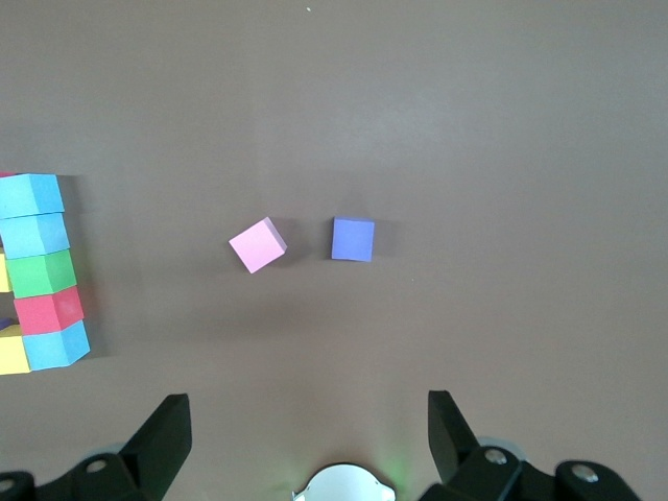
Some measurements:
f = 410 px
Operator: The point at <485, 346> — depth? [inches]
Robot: 27.7 inches
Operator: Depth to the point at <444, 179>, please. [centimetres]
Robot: 65.0 centimetres
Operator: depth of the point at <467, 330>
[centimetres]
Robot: 69.7 centimetres
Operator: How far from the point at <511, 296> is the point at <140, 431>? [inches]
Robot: 26.4 inches
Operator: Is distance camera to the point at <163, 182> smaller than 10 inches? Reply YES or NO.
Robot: NO
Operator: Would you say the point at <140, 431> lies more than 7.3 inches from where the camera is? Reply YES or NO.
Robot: NO
